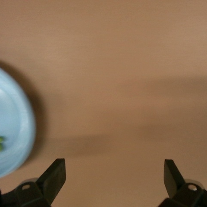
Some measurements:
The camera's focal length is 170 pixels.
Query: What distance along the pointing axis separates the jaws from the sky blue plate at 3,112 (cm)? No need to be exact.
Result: Roughly 11 cm
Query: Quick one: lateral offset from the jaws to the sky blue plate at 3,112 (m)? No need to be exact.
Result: Left 0.19 m
